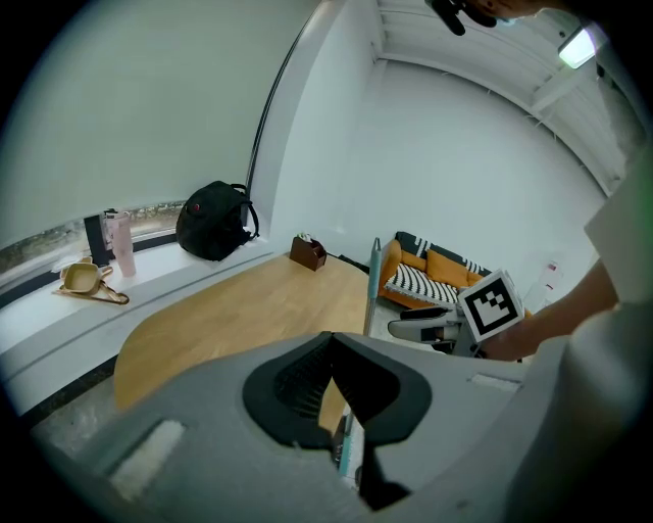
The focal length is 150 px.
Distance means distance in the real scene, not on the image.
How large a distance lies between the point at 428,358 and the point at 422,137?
202.6cm

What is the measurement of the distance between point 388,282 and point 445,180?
1277 mm

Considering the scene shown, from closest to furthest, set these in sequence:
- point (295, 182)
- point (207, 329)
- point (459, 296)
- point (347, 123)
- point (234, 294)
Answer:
point (459, 296) < point (207, 329) < point (234, 294) < point (295, 182) < point (347, 123)

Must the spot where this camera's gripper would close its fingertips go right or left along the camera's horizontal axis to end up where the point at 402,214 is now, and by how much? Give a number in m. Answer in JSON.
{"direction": "right", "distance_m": 0.813}

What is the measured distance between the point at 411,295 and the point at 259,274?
1.09 meters

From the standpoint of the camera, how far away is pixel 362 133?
1451 mm

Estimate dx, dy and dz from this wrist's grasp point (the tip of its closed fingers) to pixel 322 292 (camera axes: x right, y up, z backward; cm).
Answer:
(-2.8, -7.7, -47.6)

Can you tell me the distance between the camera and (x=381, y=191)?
159.4 centimetres

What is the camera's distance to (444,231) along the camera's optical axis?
57.04 inches

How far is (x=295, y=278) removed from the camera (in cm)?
62.1

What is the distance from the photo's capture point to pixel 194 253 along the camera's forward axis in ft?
1.93

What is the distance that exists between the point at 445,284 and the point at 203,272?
5.848ft

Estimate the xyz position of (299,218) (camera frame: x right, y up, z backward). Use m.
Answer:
(-0.239, 0.340, -1.253)

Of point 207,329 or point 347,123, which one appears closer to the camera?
point 207,329

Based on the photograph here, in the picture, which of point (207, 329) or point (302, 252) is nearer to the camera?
point (207, 329)

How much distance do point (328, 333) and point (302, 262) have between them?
64.1 cm

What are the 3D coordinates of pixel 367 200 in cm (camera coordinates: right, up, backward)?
(45.3, 66.5, -167.7)

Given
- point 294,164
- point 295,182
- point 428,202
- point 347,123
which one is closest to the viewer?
point 294,164

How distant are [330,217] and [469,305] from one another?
1.77m

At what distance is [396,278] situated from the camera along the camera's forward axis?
45.48 inches

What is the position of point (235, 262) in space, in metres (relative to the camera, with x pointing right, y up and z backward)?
(-0.538, -0.018, -0.817)

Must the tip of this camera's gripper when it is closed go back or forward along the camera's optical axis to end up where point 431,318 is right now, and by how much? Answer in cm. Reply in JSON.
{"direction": "forward", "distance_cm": 11.0}

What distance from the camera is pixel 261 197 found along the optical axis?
0.95 meters

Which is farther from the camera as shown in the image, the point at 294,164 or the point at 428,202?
the point at 428,202

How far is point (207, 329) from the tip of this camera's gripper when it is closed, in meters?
0.38

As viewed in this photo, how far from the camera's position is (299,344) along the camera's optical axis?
8.6cm

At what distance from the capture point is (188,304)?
1.104ft
